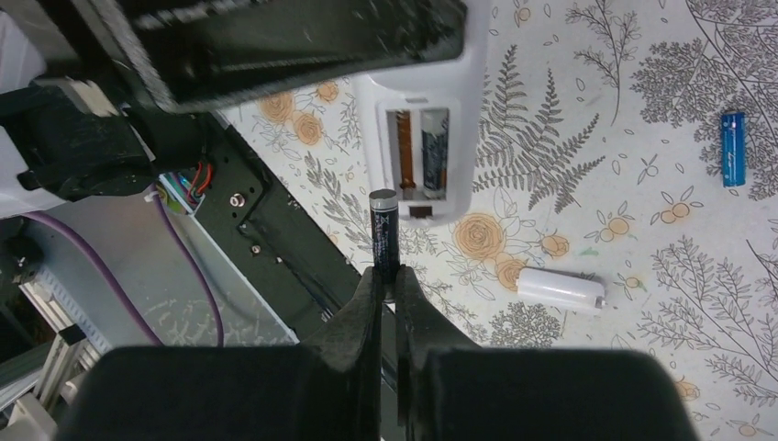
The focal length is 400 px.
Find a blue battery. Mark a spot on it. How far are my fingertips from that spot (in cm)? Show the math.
Where the fingertips would meet: pixel (390, 274), depth ≈ 14.9 cm
Blue battery: pixel (733, 119), depth ≈ 22.4 cm
Ahead = object depth - fingertip depth = 22.4 - 14.9 = 7.5 cm
Right of the fingertips ≈ 19.5 cm
Down from the fingertips ≈ -7.8 cm
Distance = sqrt(ahead^2 + right^2 + down^2) = sqrt(7.5^2 + 19.5^2 + (-7.8)^2) = 22.3 cm
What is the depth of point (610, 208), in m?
0.272
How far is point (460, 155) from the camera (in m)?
0.149
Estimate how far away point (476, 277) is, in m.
0.328
